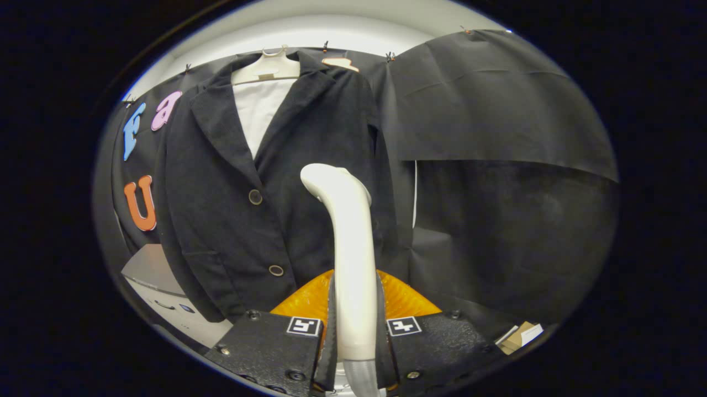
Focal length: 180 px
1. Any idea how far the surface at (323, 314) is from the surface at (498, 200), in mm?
They're about 644 millimeters apart.
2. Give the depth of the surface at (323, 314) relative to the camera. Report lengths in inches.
The camera is 3.0 inches from the surface at (323, 314).
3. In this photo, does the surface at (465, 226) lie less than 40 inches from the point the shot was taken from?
Yep
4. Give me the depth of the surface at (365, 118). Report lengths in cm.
Close to 28.5 centimeters.
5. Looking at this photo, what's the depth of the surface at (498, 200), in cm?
Looks like 47.2 centimeters.
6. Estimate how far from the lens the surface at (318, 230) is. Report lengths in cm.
25.3 centimeters.
